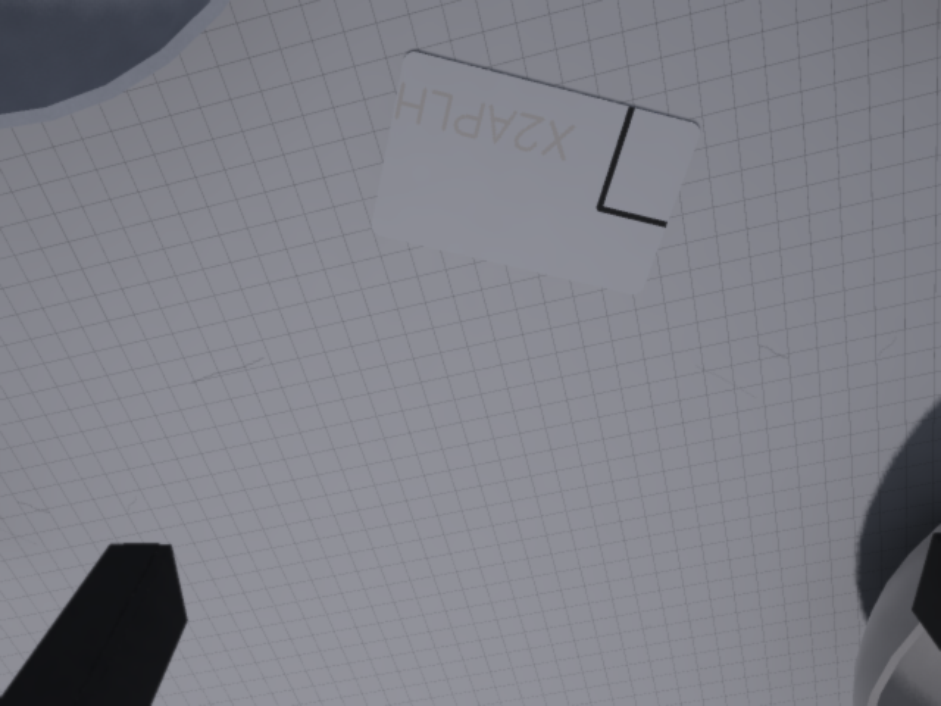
I need to move sideways to line up with the spot at (x=400, y=475), and the move is 33 millimeters left.
I need to move sideways to line up with the spot at (x=618, y=71), and the move is 32 millimeters right.
I need to move sideways to line up with the spot at (x=606, y=87), and the move is 29 millimeters right.
The along-axis distance from the fingertips to the spot at (x=606, y=87) works out to 158 millimeters.
The approach-axis offset between the TCP and the spot at (x=618, y=71) is 158 millimeters.
Measured in the wrist cam image, the spot at (x=618, y=71)'s vertical distance from the end effector's aim line is 41 millimeters up.
